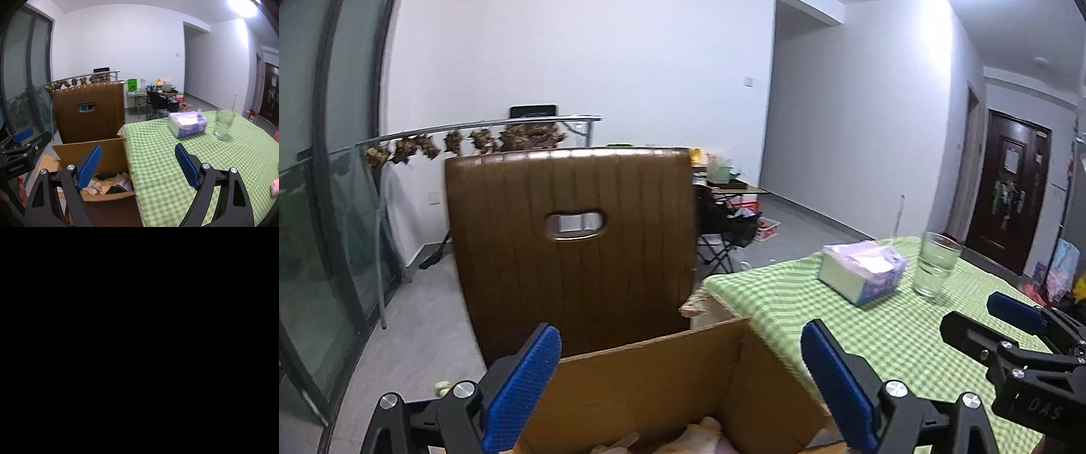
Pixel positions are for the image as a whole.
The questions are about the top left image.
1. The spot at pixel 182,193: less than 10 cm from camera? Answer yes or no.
No
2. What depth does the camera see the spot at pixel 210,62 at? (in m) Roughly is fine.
It's roughly 2.51 m from the lens.
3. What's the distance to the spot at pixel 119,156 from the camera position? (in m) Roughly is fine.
Roughly 0.40 m.
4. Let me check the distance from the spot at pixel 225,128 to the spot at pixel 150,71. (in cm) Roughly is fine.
That's roughly 228 cm.
